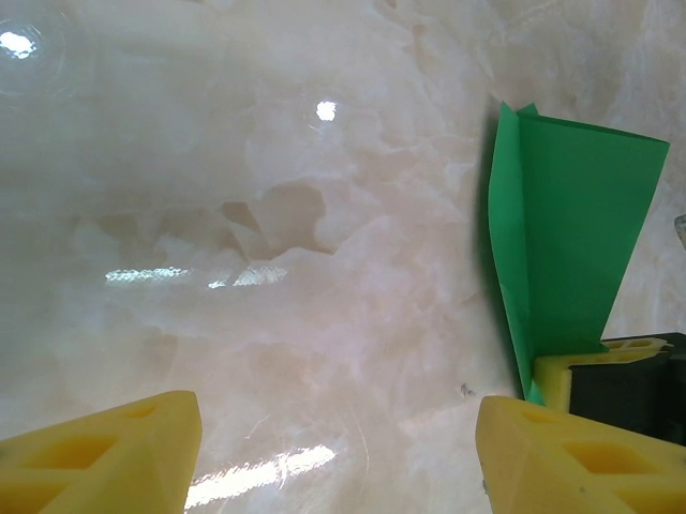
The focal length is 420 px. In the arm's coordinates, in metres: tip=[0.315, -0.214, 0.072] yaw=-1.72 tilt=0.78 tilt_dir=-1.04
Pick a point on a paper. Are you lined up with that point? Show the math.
Paper: pixel (563, 224)
Going straight down, the gripper lands at: (230, 362)
Error right in the image ≈ 0.167 m
Error up in the image ≈ 0.053 m
Image right, in the arm's axes = (cos(yaw), sin(yaw)) = (cos(-1.72), sin(-1.72)) = (-0.149, -0.989)
Image up, in the arm's axes = (-sin(yaw), cos(yaw)) = (0.989, -0.149)
Move = error right · image right + error up · image up = 0.167 · (-0.149, -0.989) + 0.053 · (0.989, -0.149) = (0.028, -0.173) m
Goal = tip + move = (0.315, -0.214) + (0.028, -0.173) = (0.343, -0.387) m
Distance to move = √(0.028² + (-0.173)²) = 0.175 m
Lined up (within 0.02 m)? 0.175 ≥ 0.02, so no
